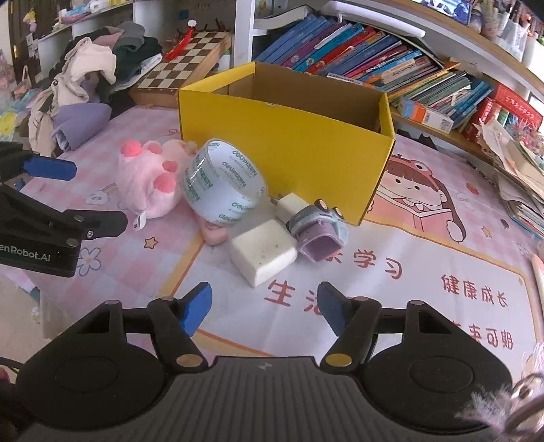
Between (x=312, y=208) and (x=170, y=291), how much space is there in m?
0.147

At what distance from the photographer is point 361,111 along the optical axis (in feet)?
1.215

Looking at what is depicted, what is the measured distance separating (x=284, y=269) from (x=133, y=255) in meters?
0.153

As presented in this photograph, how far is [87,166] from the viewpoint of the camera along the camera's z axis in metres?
0.335

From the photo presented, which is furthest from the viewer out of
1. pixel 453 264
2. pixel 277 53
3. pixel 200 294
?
pixel 277 53

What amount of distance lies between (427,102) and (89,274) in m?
0.754

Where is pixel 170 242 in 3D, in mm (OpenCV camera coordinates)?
(-97, 16, 250)

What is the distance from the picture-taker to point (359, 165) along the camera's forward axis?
9.14 inches

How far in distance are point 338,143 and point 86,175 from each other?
0.358 m

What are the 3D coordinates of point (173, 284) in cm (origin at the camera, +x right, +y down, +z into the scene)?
(-8.2, 5.3, 21.8)

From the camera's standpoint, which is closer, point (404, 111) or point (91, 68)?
point (91, 68)

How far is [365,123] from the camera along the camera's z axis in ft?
1.251

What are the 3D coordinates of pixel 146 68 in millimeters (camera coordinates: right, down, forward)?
(-289, -390, 489)

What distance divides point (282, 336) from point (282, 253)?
0.070m

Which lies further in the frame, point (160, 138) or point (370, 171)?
point (160, 138)

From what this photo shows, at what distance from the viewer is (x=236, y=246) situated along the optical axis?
0.718 ft

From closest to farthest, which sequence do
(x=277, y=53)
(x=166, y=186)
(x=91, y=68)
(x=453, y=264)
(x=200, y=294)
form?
(x=200, y=294) < (x=166, y=186) < (x=453, y=264) < (x=91, y=68) < (x=277, y=53)

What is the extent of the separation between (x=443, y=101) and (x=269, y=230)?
23.95 inches

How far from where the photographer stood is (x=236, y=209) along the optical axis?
233mm

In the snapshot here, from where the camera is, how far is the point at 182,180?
0.233 m

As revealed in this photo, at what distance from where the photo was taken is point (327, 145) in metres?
0.232

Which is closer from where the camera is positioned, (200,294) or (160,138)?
(200,294)

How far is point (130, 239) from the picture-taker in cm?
24.8
